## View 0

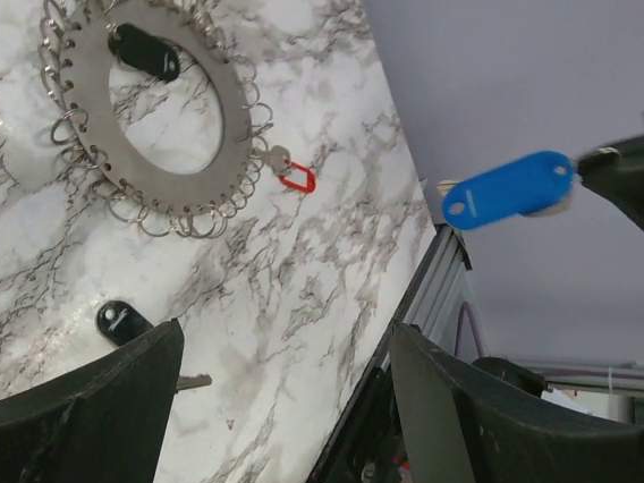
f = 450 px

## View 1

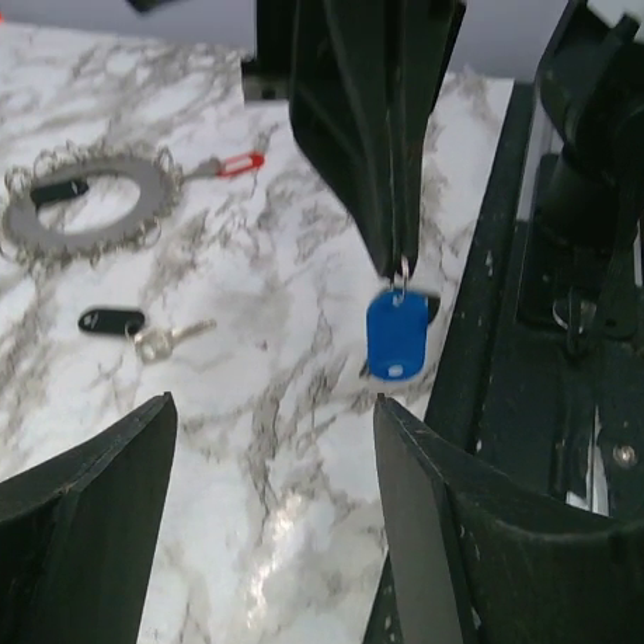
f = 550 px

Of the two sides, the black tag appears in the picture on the left.
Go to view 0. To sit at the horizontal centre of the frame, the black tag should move right.
